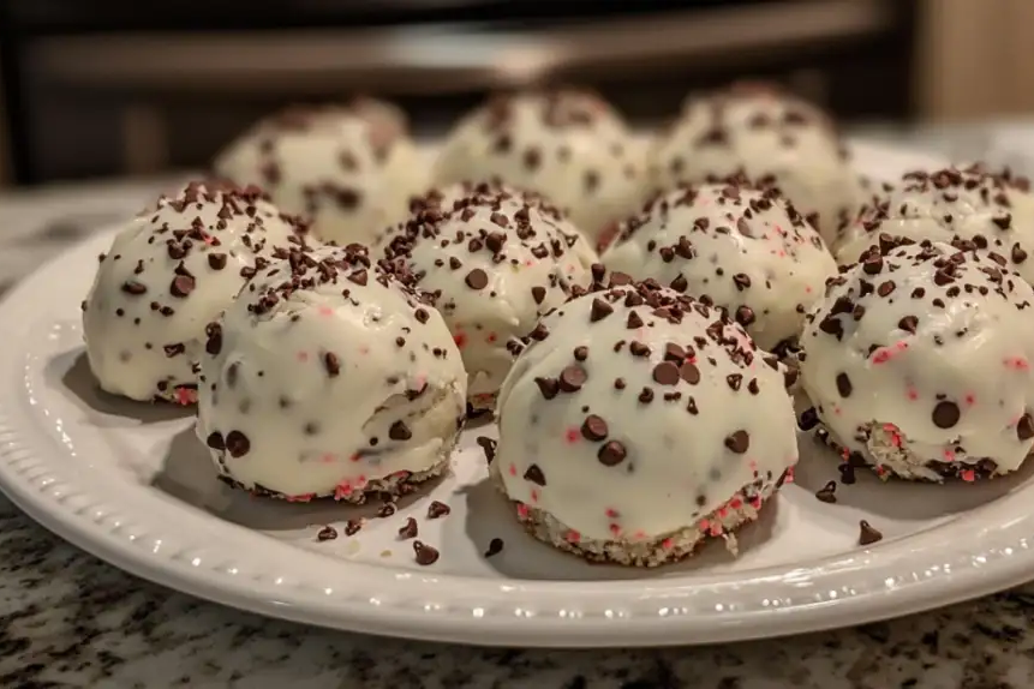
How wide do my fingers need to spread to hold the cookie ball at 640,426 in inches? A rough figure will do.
The physical width of the cookie ball at 640,426 comes out to 2 in.
